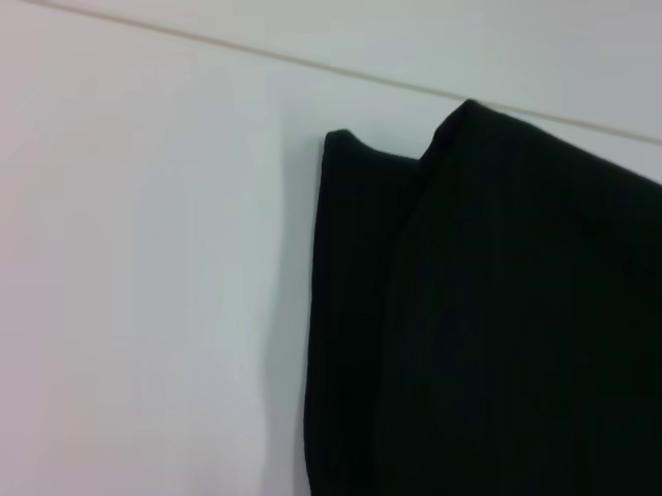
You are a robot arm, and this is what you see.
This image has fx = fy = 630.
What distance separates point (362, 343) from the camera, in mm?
Around 239 mm

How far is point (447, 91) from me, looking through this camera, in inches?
Around 13.2 in

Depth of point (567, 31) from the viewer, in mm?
Around 410 mm

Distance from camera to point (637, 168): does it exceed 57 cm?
Nope

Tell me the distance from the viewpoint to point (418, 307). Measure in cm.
Around 25.2 cm

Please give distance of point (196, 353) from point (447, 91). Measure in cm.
Around 20.3 cm

